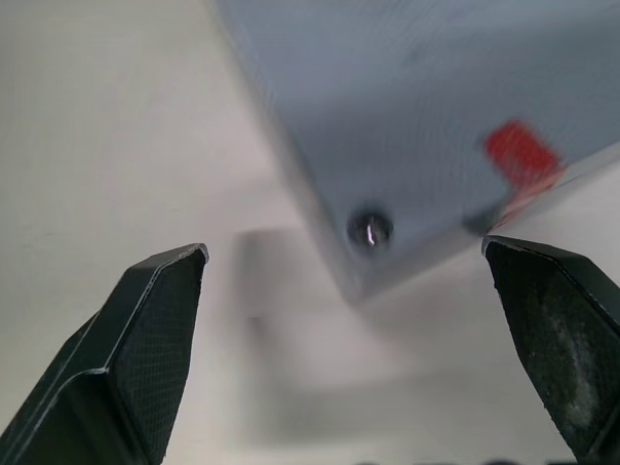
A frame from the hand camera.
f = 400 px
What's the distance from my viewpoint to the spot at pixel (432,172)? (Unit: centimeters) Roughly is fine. Around 9 cm.
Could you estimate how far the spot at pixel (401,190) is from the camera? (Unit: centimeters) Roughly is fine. Around 9 cm.
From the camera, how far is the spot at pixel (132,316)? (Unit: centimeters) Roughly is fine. Around 7 cm.
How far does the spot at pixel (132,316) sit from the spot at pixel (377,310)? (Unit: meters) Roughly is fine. Around 0.07 m.
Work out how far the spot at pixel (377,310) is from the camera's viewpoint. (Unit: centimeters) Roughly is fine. Around 12 cm.
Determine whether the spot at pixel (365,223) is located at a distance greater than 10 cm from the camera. No.
